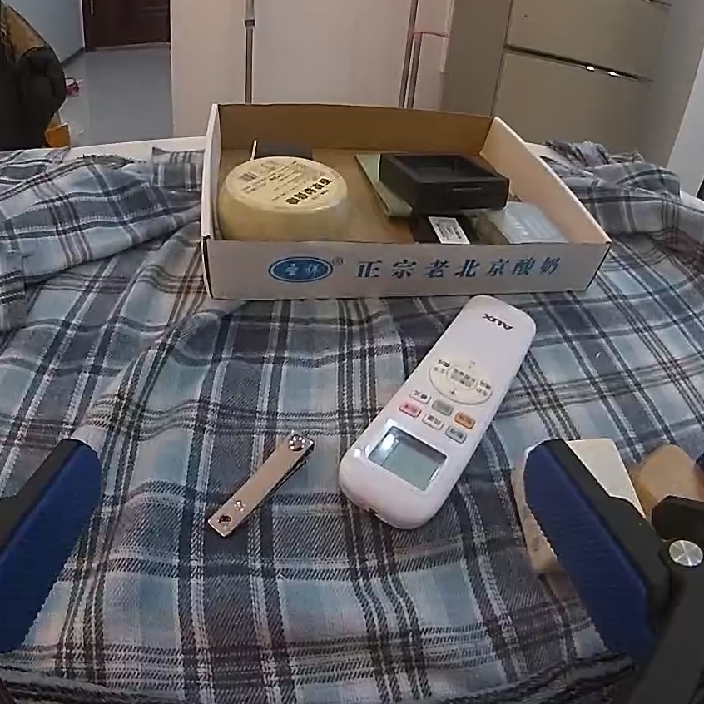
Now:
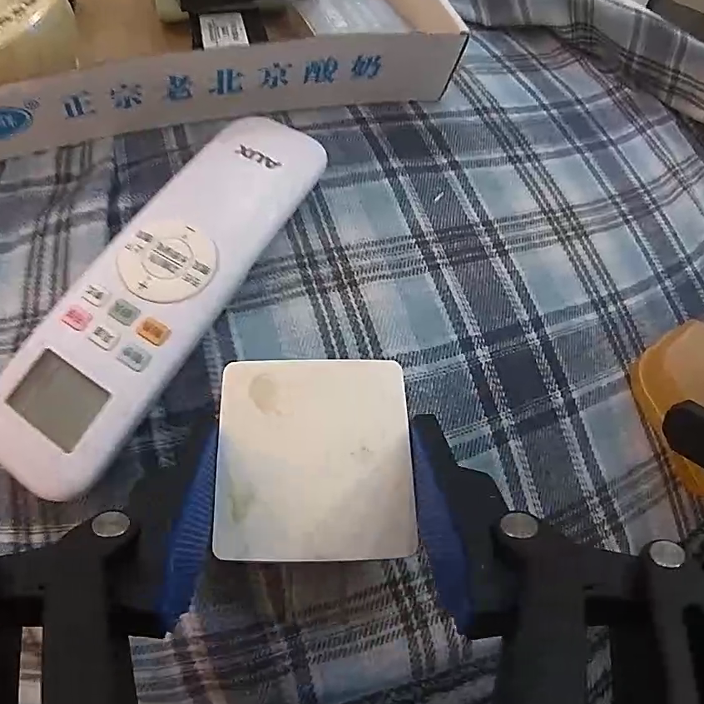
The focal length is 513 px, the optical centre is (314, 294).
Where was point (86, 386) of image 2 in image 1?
[427, 450]
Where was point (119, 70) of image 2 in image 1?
[407, 249]
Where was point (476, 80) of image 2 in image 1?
[605, 276]
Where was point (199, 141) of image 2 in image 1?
[445, 308]
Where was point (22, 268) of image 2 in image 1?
[334, 378]
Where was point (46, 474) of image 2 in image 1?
[406, 506]
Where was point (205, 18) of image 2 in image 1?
[433, 219]
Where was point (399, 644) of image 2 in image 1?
hidden
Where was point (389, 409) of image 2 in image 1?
[612, 460]
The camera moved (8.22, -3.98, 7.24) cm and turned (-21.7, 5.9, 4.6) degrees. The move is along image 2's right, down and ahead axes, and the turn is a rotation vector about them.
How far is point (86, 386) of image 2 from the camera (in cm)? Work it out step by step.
Same point in image 1: (427, 450)
Lens distortion: too large to triangulate
Depth by eye ≈ 12.0 cm
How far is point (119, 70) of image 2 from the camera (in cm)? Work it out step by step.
Same point in image 1: (407, 249)
Lens distortion: too large to triangulate
Depth by eye ≈ 15.4 cm
